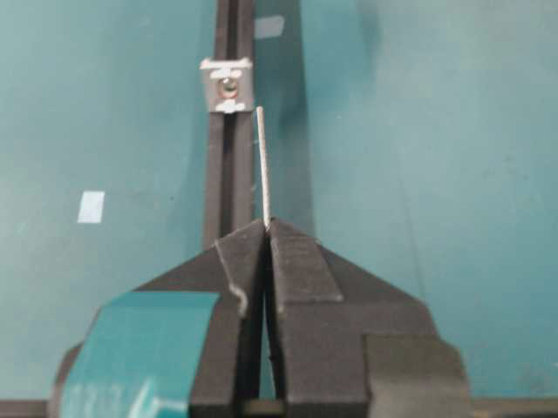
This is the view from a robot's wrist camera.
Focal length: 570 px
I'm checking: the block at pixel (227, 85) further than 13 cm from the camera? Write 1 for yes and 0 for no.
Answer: 1
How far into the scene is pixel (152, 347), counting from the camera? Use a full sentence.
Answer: The range from the camera to pixel (152, 347) is 6.9 cm.
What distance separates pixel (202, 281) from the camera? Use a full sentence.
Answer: In this image, the depth of pixel (202, 281) is roughly 9.4 cm.
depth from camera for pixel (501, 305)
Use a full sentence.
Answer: In this image, the depth of pixel (501, 305) is roughly 24.2 cm.
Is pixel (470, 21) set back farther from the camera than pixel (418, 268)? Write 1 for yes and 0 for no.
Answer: 1
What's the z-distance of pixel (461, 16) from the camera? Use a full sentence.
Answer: The range from the camera to pixel (461, 16) is 34.3 cm.
